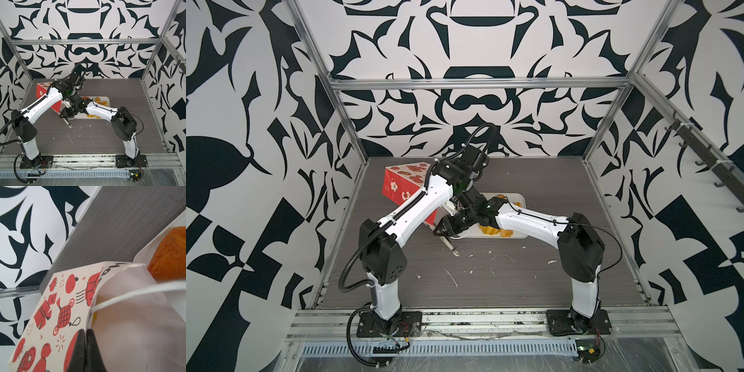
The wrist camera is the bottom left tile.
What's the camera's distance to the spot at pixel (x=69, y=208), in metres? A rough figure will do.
Approximately 0.39 metres

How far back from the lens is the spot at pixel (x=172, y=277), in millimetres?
Approximately 230 millimetres

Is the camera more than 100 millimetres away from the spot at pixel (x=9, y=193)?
Yes

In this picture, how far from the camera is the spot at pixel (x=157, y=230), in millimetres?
Approximately 269 millimetres

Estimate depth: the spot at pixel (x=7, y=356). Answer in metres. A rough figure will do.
Approximately 0.44 metres

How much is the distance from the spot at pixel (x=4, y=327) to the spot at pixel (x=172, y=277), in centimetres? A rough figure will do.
Approximately 63 centimetres

